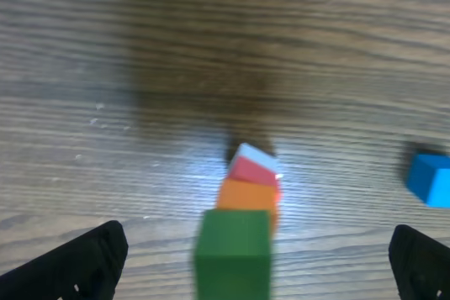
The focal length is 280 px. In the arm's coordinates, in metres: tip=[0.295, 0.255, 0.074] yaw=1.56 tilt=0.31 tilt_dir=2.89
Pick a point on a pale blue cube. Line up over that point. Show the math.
Pale blue cube: at (257, 155)
Where the gripper would land: (258, 235)
Offset right in the image ≈ 0.000 m
Offset up in the image ≈ 0.006 m
Image right, in the arm's axes = (cos(yaw), sin(yaw)) = (cos(1.56), sin(1.56)) = (0.011, 1.000)
Image up, in the arm's axes = (-sin(yaw), cos(yaw)) = (-1.000, 0.011)
Move = offset right · image right + offset up · image up = 0.000 · (0.011, 1.000) + 0.006 · (-1.000, 0.011) = (-0.006, 0.000) m
New position = tip + move = (0.295, 0.255) + (-0.006, 0.000) = (0.289, 0.255) m
Length of the move = √((-0.006)² + 0.000²) = 0.006 m
Already lined up (within 0.02 m)? 0.006 < 0.02, so yes
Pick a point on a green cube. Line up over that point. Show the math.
Green cube: at (233, 253)
Where the gripper would land: (258, 235)
Offset right in the image ≈ -0.008 m
Offset up in the image ≈ 0.002 m
Image right, in the arm's axes = (cos(yaw), sin(yaw)) = (cos(1.56), sin(1.56)) = (0.011, 1.000)
Image up, in the arm's axes = (-sin(yaw), cos(yaw)) = (-1.000, 0.011)
Move = offset right · image right + offset up · image up = -0.008 · (0.011, 1.000) + 0.002 · (-1.000, 0.011) = (-0.002, -0.008) m
New position = tip + move = (0.295, 0.255) + (-0.002, -0.008) = (0.293, 0.247) m
Length of the move = √((-0.002)² + (-0.008)²) = 0.008 m
Already lined up (within 0.02 m)? 0.008 < 0.02, so yes
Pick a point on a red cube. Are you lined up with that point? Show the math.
Red cube: at (253, 171)
Where the gripper would land: (258, 235)
Offset right in the image ≈ -0.002 m
Offset up in the image ≈ 0.007 m
Image right, in the arm's axes = (cos(yaw), sin(yaw)) = (cos(1.56), sin(1.56)) = (0.011, 1.000)
Image up, in the arm's axes = (-sin(yaw), cos(yaw)) = (-1.000, 0.011)
Move = offset right · image right + offset up · image up = -0.002 · (0.011, 1.000) + 0.007 · (-1.000, 0.011) = (-0.007, -0.002) m
New position = tip + move = (0.295, 0.255) + (-0.007, -0.002) = (0.288, 0.253) m
Length of the move = √((-0.007)² + (-0.002)²) = 0.007 m
Lined up (within 0.02 m)? 0.007 < 0.02, so yes
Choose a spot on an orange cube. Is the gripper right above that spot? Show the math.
Orange cube: at (250, 195)
Where the gripper would land: (258, 235)
Offset right in the image ≈ -0.004 m
Offset up in the image ≈ 0.004 m
Image right, in the arm's axes = (cos(yaw), sin(yaw)) = (cos(1.56), sin(1.56)) = (0.011, 1.000)
Image up, in the arm's axes = (-sin(yaw), cos(yaw)) = (-1.000, 0.011)
Move = offset right · image right + offset up · image up = -0.004 · (0.011, 1.000) + 0.004 · (-1.000, 0.011) = (-0.004, -0.004) m
New position = tip + move = (0.295, 0.255) + (-0.004, -0.004) = (0.291, 0.251) m
Length of the move = √((-0.004)² + (-0.004)²) = 0.006 m
Lined up (within 0.02 m)? 0.006 < 0.02, so yes
